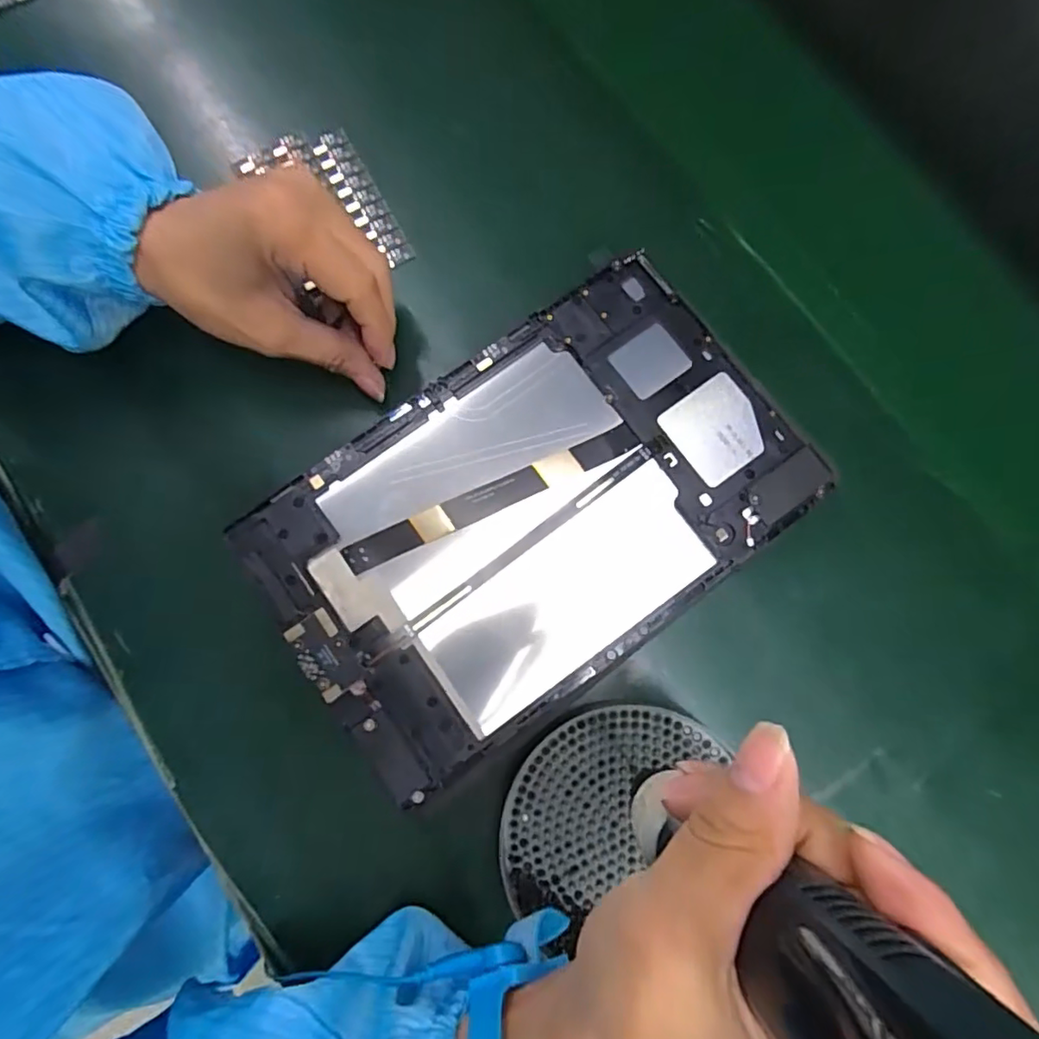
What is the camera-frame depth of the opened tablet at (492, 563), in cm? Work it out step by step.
Edge pixels: (305, 677), (742, 369)
Real size across the view ≈ 24.5 cm
Apparent size = √((742 − 305)² + (677 − 369)²) = 535 px
Focal length ≈ 580 px
Distance = focal length × real size / apparent size = 580 × 24.5 / 535 = 26.6 cm
